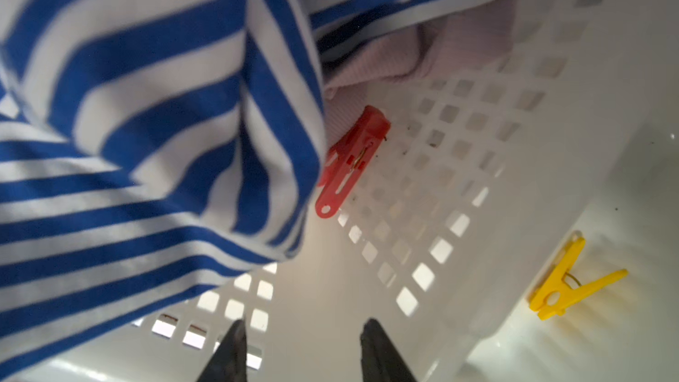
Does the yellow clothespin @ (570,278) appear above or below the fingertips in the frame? above
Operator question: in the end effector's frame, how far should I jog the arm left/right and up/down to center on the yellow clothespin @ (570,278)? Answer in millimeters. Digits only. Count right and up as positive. (179, -71)
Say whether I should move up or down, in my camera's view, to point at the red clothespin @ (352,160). up
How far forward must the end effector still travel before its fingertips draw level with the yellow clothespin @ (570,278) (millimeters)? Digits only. 91
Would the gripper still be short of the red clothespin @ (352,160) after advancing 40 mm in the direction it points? yep
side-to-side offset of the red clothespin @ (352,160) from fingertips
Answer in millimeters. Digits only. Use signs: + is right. 24
